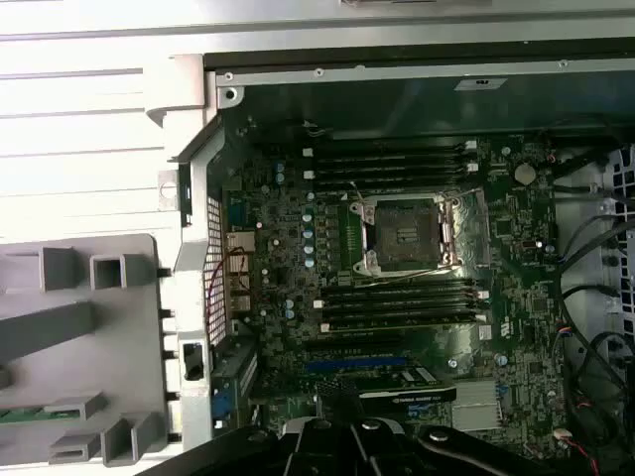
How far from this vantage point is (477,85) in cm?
25.0

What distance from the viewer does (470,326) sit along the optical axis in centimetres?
36.1

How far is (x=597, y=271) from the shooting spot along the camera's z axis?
1.240 feet

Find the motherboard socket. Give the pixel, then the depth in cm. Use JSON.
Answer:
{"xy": [408, 232], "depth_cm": 36.0}

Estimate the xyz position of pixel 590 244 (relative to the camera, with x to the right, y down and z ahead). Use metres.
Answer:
(0.223, 0.002, 0.317)

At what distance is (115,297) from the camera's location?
1.221 ft

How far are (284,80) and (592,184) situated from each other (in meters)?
0.333

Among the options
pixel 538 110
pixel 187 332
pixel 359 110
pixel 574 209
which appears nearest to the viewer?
pixel 187 332

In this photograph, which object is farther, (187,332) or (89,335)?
(89,335)

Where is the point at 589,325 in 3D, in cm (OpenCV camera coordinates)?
(26.5, 8.1, 37.7)

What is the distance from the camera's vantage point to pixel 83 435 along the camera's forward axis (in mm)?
360

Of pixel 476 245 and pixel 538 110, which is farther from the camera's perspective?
pixel 476 245

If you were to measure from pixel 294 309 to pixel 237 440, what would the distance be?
0.845 feet

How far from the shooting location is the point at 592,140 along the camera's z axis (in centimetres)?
38.0

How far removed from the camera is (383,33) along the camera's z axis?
0.388 meters

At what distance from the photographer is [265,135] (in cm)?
33.7

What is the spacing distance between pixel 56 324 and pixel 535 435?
43.2cm

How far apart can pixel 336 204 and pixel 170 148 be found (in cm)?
17.6
